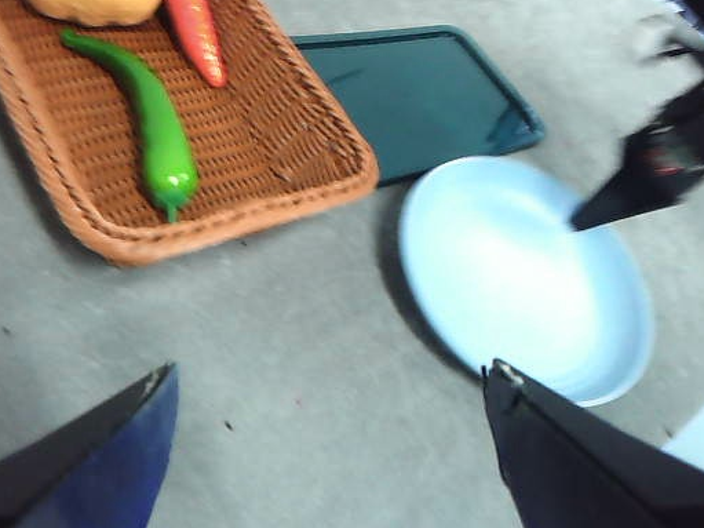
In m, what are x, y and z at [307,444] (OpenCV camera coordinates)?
(-0.024, 0.100, 0.347)

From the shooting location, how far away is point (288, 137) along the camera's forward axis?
0.429m

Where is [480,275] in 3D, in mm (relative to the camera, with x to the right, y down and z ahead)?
(96, 8, 470)

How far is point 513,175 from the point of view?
0.528 meters

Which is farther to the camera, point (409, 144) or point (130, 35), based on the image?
point (409, 144)

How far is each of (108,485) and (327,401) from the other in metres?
0.274

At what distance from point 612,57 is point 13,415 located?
29.34 inches

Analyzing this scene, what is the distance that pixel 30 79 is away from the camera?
1.279 ft

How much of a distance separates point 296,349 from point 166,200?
11.7cm

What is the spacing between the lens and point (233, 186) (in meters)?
0.413

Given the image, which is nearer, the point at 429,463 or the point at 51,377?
the point at 51,377

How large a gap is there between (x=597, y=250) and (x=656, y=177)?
104 millimetres

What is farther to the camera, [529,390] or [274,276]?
[274,276]

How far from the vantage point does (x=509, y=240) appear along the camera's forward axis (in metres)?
0.504

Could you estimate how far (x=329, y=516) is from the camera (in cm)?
33.1

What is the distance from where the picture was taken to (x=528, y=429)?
0.361 ft

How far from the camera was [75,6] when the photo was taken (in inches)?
16.07

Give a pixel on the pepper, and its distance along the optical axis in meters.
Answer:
(150, 126), 0.374 meters
